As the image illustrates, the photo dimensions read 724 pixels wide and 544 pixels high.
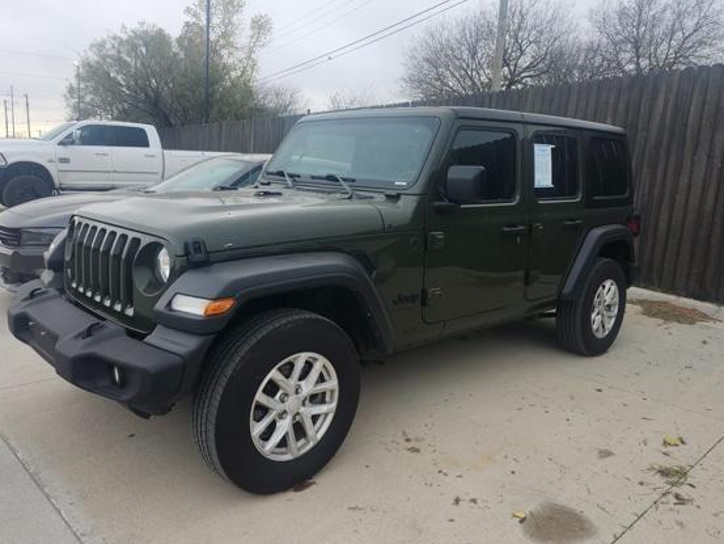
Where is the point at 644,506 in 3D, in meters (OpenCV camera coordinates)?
(1.40, 1.16, 2.86)

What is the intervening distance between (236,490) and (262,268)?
114 centimetres

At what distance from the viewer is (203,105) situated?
93.1ft

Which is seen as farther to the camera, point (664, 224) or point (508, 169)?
point (664, 224)

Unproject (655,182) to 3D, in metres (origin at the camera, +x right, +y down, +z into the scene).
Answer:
(3.54, -1.07, 6.89)

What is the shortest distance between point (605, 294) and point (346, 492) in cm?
313

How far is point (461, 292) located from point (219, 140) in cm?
1611

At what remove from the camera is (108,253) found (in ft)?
9.83

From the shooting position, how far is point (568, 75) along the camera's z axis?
81.5ft

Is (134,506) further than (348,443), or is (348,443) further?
(348,443)

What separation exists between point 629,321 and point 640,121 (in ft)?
8.46

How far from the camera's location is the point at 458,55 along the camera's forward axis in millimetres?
25889

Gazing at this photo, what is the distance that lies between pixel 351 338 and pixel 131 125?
1116cm

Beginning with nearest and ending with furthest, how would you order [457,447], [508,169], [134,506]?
[134,506], [457,447], [508,169]

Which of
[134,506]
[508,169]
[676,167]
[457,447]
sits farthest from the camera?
[676,167]

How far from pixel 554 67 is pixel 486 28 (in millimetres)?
3453

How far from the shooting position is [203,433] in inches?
102

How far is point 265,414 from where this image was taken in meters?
2.84

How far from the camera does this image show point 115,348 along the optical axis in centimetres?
260

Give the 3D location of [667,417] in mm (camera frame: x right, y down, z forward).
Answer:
(2051, 976, 3858)

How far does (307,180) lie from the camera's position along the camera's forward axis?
12.9 feet

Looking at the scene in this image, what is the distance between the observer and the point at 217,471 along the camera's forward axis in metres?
2.66

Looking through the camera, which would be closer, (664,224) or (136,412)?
(136,412)
